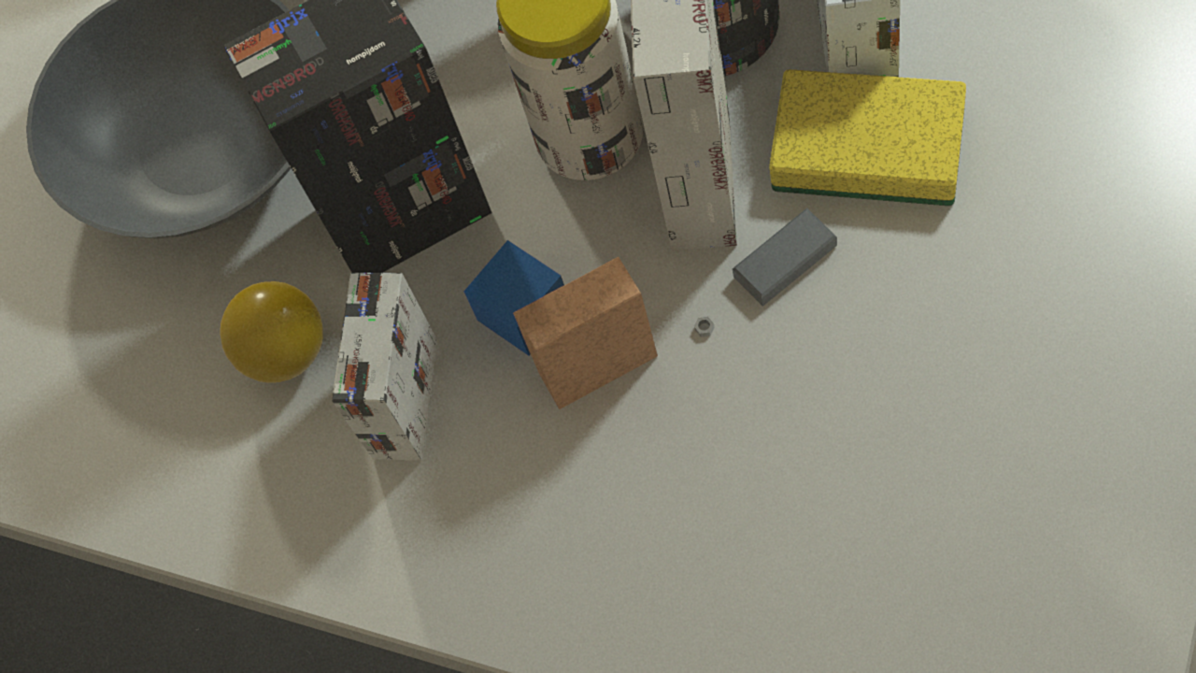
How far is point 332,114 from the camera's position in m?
0.930

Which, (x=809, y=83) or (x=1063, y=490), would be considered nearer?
(x=1063, y=490)

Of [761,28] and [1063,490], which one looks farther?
[761,28]

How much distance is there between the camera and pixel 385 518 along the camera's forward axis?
1013 mm

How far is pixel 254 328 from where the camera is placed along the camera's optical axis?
1010 millimetres

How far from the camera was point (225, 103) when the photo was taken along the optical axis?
1.135 m

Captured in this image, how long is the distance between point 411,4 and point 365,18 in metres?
0.221

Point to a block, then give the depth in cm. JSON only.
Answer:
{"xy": [509, 291], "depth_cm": 101.6}

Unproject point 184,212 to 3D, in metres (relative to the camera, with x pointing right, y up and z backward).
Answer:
(-0.246, 0.074, -1.104)

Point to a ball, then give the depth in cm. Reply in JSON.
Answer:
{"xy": [271, 332], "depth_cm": 101.0}

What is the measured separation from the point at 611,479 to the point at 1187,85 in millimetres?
398

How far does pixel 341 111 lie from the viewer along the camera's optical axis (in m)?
0.932

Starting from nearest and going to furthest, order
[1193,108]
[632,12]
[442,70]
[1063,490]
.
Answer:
[632,12], [1063,490], [1193,108], [442,70]

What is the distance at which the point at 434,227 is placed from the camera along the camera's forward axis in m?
1.064

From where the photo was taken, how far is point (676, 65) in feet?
2.918

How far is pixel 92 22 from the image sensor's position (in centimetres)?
112.1

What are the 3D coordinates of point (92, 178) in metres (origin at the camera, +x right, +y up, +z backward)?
(-0.302, 0.094, -1.110)

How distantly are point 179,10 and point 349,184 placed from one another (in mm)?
226

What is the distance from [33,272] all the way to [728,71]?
1.413 feet
